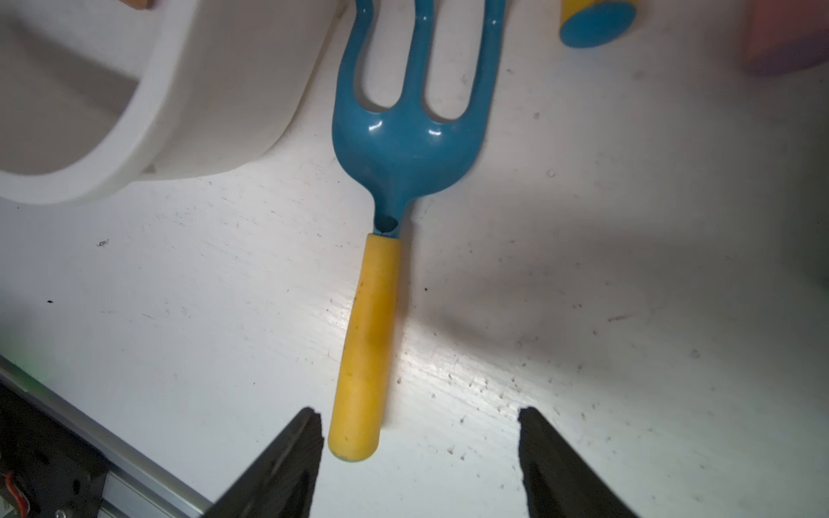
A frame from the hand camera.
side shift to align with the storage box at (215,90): Left 2.3 in
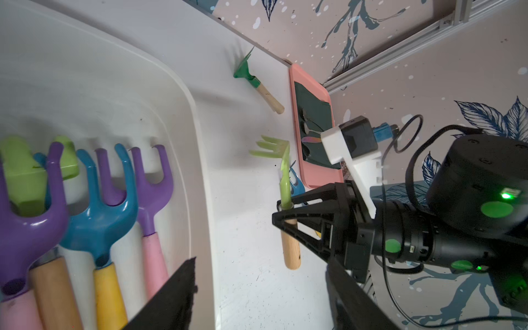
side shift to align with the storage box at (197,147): Left 3.0 in
